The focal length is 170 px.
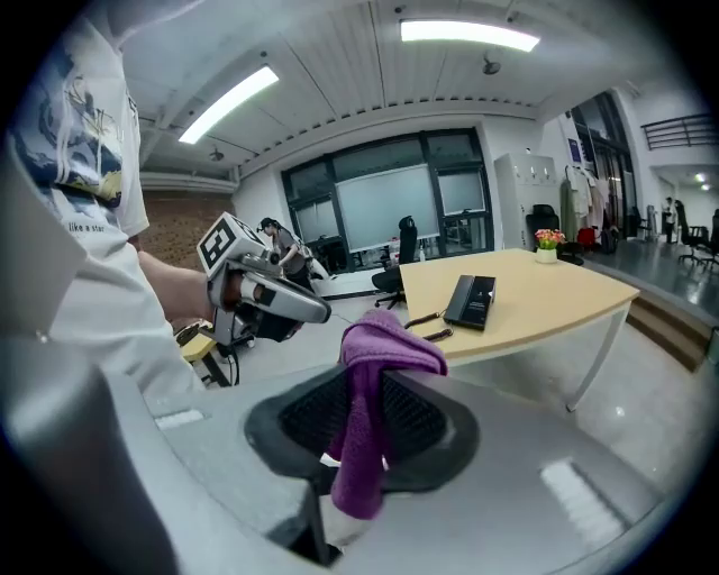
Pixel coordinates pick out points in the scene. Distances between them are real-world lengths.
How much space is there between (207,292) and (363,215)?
2735 millimetres

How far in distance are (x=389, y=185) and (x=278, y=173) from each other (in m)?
1.913

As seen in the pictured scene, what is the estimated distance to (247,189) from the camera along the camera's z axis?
2.443 m

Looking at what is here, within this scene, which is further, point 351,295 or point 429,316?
point 351,295

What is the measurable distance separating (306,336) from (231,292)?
1.951 meters

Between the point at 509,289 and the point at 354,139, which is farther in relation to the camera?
the point at 354,139

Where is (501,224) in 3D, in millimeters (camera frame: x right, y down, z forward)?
(2025, -933, 2004)

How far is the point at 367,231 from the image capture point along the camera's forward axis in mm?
2703

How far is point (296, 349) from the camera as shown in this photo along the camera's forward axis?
1.735 meters

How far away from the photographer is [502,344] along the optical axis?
0.325 metres

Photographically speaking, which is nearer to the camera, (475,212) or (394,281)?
(394,281)

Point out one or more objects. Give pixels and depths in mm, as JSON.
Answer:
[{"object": "purple cloth", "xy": [376, 370], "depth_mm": 95}]

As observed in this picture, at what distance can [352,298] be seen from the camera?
2.766 meters

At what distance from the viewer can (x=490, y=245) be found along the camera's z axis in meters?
2.403

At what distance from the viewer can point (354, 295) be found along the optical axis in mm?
2773

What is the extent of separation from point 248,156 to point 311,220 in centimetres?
156.5

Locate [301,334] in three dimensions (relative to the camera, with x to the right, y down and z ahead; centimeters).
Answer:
(-77.3, 58.5, 202.5)

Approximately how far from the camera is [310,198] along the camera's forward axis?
2631mm
